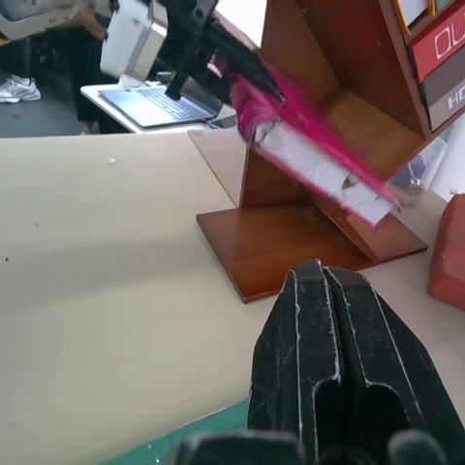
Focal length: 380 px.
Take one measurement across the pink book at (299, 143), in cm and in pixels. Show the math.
Real size ≈ 17.1 cm
Edge pixels: (237, 77), (376, 225)
Size in pixels = √((376 − 237)² + (225 − 77)²) = 203 px
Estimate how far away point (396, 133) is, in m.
0.418
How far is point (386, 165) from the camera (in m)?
0.415
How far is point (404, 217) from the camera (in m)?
0.639
